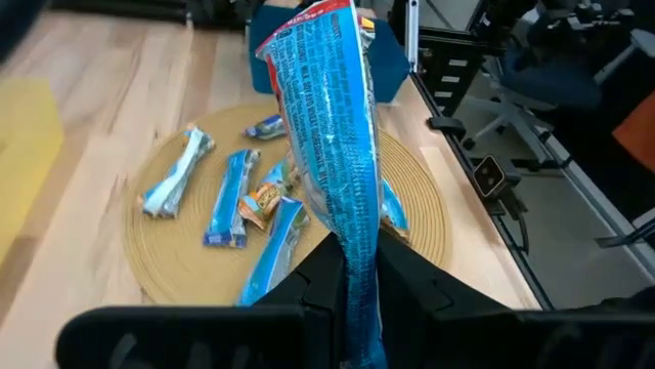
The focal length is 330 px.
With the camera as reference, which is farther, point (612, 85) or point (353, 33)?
point (612, 85)

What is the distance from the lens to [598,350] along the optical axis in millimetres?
36

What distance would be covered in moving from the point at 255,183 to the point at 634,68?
204.1 cm

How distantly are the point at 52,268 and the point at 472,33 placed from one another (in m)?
0.879

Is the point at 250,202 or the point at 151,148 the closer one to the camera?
the point at 250,202

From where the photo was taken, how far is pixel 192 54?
561mm

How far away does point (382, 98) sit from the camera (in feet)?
1.826

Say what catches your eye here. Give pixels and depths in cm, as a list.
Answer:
- bar (330, 154): 9.1 cm

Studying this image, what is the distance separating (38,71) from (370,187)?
0.590 meters

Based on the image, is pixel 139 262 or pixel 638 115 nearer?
pixel 139 262

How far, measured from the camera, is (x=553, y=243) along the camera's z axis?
62.12 inches

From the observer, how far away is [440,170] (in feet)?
1.553

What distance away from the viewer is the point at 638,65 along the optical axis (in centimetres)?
156.9

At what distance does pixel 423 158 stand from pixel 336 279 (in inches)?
17.27

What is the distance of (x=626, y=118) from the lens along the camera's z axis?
162.2cm

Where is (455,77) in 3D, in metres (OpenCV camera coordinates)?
(0.303, -0.265, 0.794)

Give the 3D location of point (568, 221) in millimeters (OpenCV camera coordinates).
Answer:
(1236, 177, 1701)

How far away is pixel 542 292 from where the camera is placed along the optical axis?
0.369m
